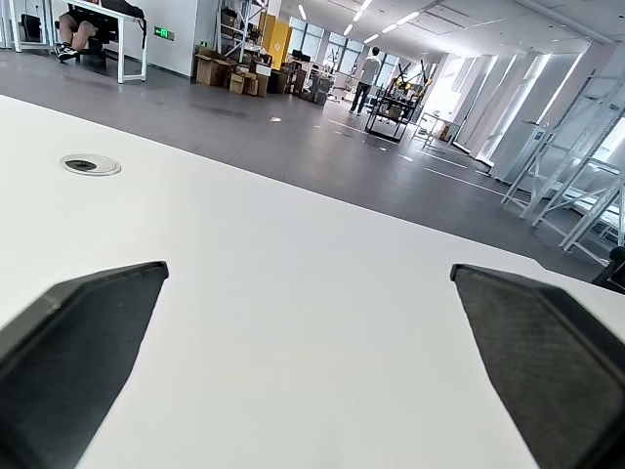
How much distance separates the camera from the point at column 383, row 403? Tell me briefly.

The depth is 200 millimetres.

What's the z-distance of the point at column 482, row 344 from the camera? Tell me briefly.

83 millimetres.

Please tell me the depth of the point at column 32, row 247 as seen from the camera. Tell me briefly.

Roughly 219 millimetres.

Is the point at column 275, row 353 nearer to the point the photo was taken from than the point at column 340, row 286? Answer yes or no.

Yes

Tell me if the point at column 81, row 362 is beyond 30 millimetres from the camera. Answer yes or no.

Yes

